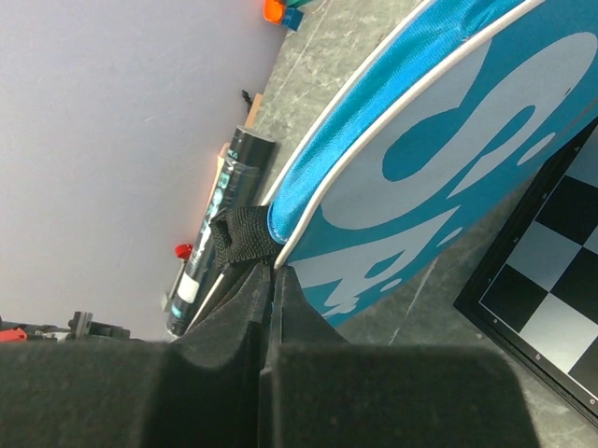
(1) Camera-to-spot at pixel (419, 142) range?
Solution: 12.8 centimetres
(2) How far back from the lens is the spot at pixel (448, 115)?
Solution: 12.4 centimetres
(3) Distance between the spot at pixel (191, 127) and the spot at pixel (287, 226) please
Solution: 69.3 centimetres
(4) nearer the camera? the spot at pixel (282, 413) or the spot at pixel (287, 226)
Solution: the spot at pixel (282, 413)
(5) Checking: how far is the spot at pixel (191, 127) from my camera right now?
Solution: 76.6 centimetres
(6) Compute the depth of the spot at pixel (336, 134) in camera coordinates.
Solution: 11.6 centimetres
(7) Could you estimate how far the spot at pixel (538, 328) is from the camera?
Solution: 26.7 centimetres
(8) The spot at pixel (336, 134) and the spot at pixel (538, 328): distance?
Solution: 23.0 centimetres
